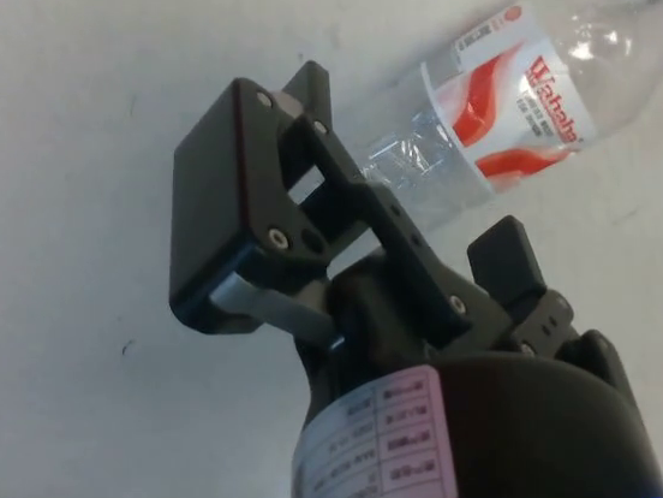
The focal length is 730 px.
Euclidean point (x=132, y=206)–point (x=597, y=226) (cm):
24.9
distance camera to the bottle at (x=505, y=113) (cm):
28.5
distance point (x=230, y=407) to the bottle at (x=505, y=113) (cm):
29.8
